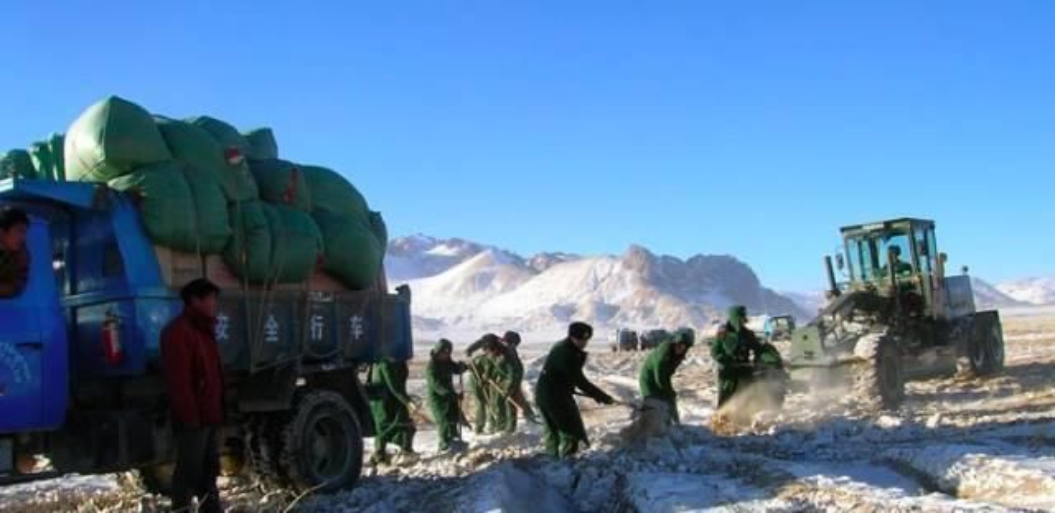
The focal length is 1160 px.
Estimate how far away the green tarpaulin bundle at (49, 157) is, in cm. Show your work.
Edges: (55, 133), (55, 180)
Actual span ≈ 33.6 cm
Span in the image = 180 - 133 = 47 px
Distance from the camera = focal length × actual span / span in the image = 1160 × 33.6 / 47 = 829.3 cm
